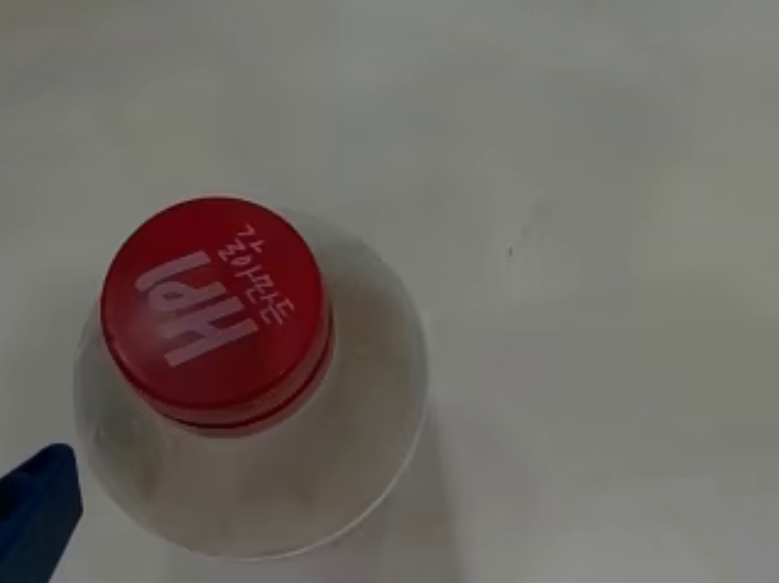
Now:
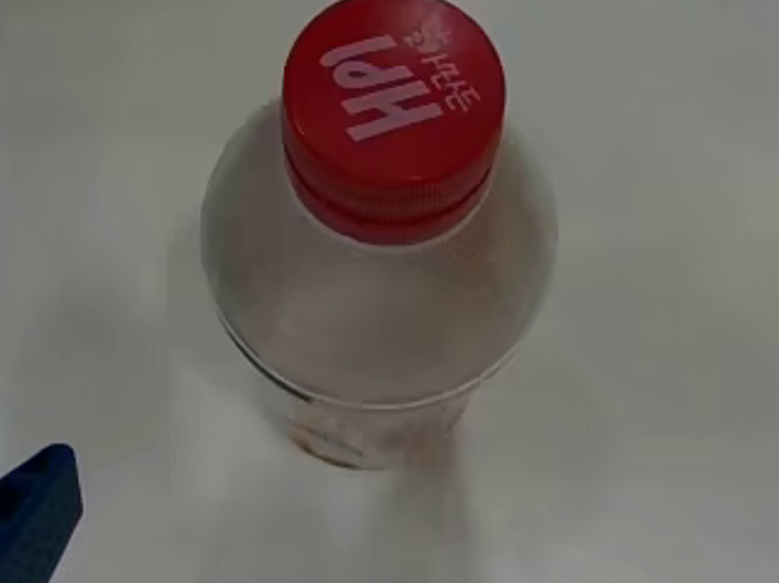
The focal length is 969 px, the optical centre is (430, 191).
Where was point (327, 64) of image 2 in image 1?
[142, 288]
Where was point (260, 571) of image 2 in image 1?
out of view
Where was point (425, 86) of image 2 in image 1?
[239, 302]
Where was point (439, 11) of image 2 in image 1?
[253, 218]
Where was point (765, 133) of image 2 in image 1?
[675, 172]
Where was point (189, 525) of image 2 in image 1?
out of view
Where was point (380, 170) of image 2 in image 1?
[200, 393]
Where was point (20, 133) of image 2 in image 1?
out of view
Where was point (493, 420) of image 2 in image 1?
[422, 486]
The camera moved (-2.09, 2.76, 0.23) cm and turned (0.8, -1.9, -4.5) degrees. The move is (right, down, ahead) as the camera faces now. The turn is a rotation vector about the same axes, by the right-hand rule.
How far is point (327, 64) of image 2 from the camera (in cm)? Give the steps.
Match in image 1: (142, 288)
Lens distortion: small
Corrected for the turn = (142, 288) rotated by (-0.8, 1.9, 4.5) degrees = (169, 279)
Parallax in y = 279 − 64 = 215 px
Pixels from centre = 279 − 191 = 88 px
Depth = (focal length × move down − pixels from centre × move ahead) ÷ parallax = (969 × 2.76 − 88 × 0.23) ÷ 215 = (2674.44 − 20.24) ÷ 215 = 2654.2 ÷ 215 = 12.3 cm
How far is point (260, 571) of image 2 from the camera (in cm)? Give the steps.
Match in image 1: out of view, so can't triangulate
Depth by eye ≈ 29.4 cm
